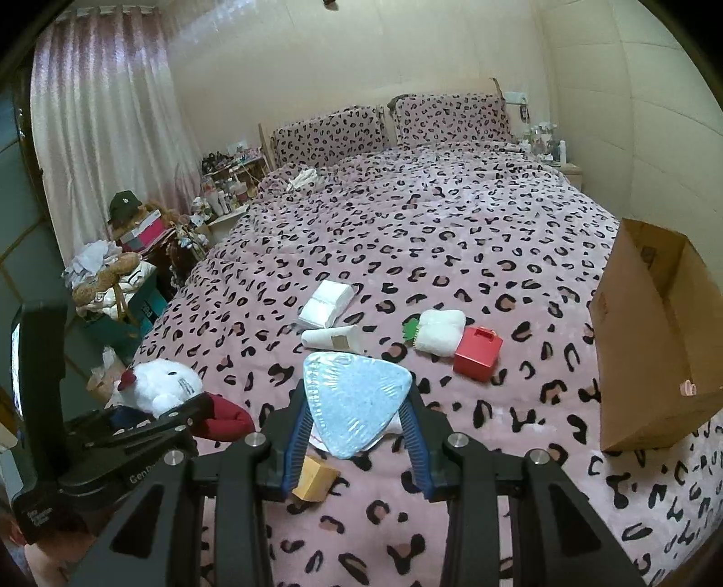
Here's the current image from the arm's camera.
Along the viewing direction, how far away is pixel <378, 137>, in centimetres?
153.0cm
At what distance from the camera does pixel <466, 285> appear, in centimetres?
45.6cm
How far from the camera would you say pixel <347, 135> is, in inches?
60.6in
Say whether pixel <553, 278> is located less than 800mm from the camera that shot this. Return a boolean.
true
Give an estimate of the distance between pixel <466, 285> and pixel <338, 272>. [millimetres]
263mm
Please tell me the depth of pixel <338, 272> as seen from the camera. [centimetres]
58.4cm
